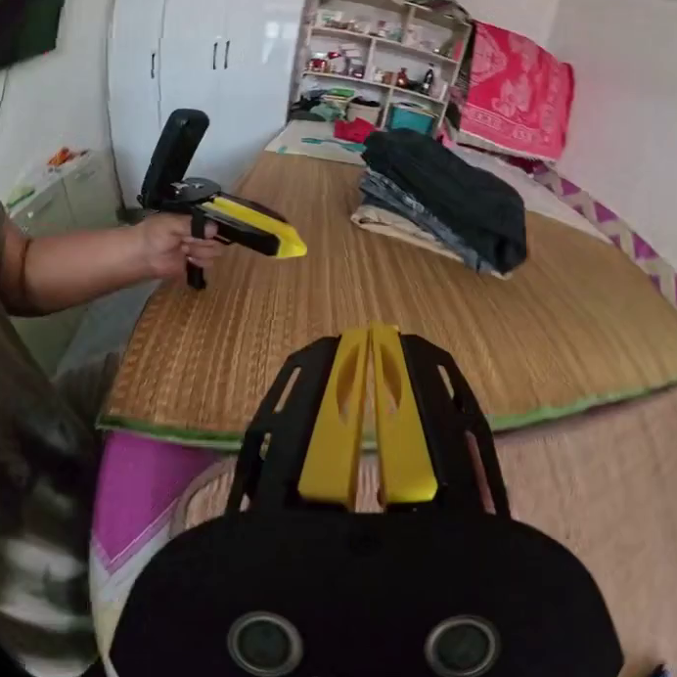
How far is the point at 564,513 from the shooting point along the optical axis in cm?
31.1

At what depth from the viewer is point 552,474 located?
1.170 feet

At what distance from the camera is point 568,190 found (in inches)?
74.64

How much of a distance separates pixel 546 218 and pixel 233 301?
6.073 ft

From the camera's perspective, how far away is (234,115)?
1.718 meters

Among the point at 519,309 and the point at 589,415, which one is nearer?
the point at 589,415

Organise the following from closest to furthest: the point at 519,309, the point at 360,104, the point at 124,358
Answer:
the point at 124,358 < the point at 519,309 < the point at 360,104

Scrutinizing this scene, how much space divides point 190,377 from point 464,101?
9.994 feet

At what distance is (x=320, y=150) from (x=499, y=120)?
200.9 cm

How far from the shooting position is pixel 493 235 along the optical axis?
0.616m

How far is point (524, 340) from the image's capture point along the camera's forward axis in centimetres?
56.8

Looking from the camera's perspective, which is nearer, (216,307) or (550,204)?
(216,307)

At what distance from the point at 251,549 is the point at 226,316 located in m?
0.503

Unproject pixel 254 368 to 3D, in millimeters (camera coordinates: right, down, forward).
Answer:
(-138, 48, 446)

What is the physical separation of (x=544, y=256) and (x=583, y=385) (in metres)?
0.680

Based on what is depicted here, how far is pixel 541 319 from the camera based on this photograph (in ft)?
2.080

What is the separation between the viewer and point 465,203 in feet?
2.034

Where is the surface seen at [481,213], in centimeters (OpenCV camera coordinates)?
(36.3, -32.4, 60.9)

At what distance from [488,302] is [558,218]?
1567 mm

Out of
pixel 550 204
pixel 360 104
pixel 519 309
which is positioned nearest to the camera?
pixel 519 309

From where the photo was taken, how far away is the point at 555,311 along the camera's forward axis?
2.204 ft

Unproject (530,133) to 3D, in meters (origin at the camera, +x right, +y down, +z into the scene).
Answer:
(1.856, -2.072, 1.874)

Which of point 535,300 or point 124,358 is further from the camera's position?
point 535,300
